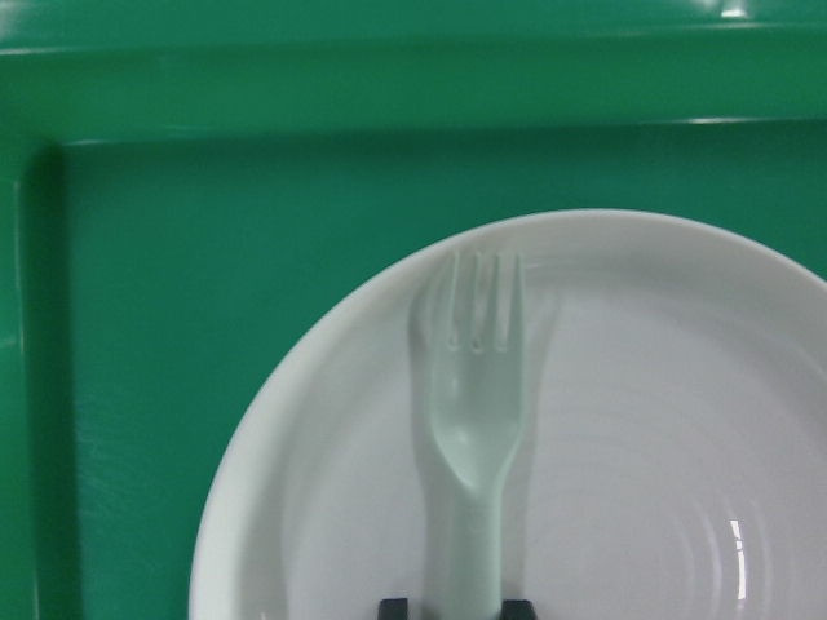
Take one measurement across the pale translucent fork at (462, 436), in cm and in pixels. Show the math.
Physical size ≈ 2.4 cm
Edge pixels: (427, 436), (521, 436)
Apparent size = 521 - 427 = 94 px
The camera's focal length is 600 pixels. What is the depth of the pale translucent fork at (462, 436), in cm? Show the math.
Depth = focal length · physical size / apparent size = 600 · 2.4 / 94 = 15.3 cm
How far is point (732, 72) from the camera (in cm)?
14.4
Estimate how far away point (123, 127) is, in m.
0.152
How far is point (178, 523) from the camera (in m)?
0.158
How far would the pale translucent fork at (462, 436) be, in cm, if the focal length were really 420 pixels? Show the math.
Depth = focal length · physical size / apparent size = 420 · 2.4 / 94 = 10.7 cm
